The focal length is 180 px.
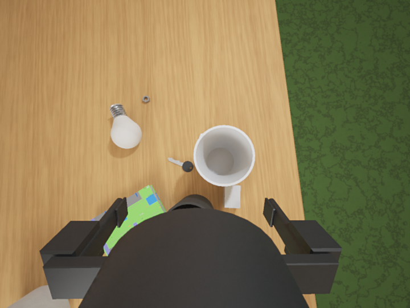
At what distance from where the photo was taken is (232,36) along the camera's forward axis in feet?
1.274

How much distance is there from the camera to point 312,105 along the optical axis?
1.235 meters

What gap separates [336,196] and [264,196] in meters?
1.103

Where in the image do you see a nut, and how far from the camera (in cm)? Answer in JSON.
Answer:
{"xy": [145, 97], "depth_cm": 37.4}

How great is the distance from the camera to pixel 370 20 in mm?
1297

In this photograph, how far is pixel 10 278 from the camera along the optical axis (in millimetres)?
342

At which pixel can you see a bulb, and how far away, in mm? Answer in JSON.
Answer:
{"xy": [124, 128], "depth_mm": 316}

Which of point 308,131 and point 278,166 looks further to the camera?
point 308,131

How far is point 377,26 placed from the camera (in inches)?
50.75

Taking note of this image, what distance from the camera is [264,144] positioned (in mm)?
358

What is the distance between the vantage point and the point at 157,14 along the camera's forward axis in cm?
40.0

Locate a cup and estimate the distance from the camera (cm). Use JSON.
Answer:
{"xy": [223, 155], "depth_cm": 35.4}

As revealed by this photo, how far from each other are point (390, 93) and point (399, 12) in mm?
615

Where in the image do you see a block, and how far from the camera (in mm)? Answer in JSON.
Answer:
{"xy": [232, 196], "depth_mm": 319}

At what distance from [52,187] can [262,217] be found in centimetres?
41.3

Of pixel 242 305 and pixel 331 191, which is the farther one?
pixel 331 191

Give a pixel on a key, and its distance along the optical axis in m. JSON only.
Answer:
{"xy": [184, 165], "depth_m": 0.355}

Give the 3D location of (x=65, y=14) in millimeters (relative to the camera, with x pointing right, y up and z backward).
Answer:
(-311, 310, -407)

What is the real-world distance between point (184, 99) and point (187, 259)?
14.07 inches

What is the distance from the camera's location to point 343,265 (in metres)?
1.108

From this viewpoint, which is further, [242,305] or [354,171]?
[354,171]

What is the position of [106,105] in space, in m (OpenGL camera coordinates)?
(-0.203, 0.100, -0.378)
